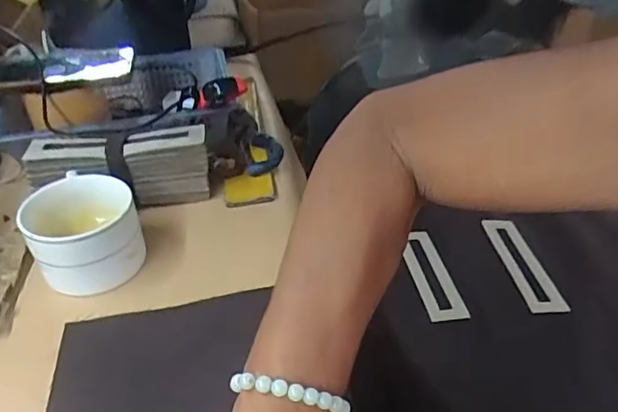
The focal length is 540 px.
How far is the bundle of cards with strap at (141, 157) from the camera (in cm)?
51.0
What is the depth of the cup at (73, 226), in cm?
44.4
